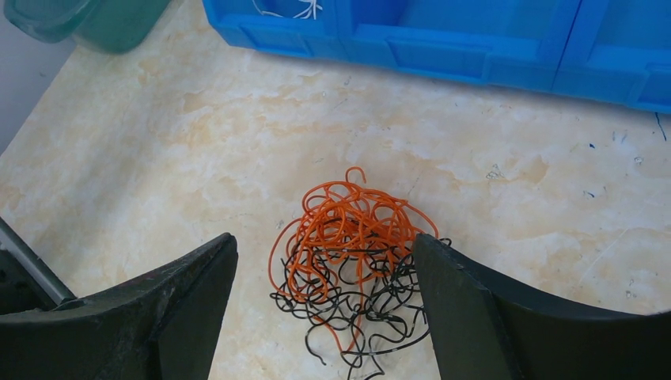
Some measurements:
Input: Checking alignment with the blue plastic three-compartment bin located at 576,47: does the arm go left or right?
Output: Right.
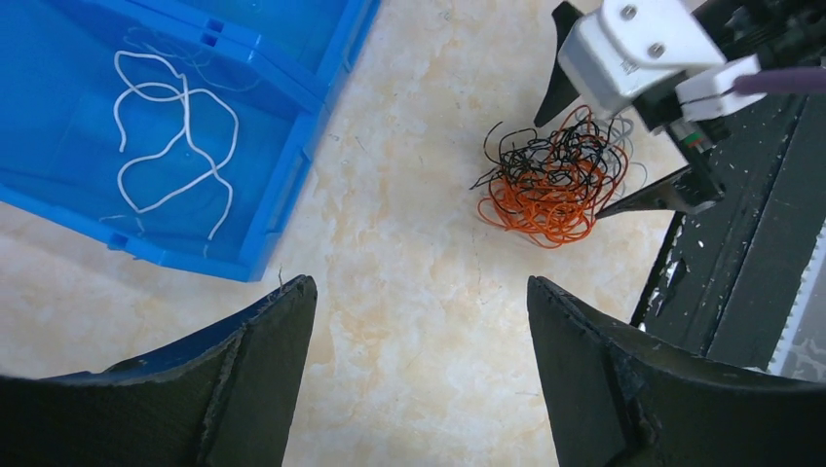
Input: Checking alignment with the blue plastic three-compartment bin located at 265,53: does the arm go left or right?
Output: Left.
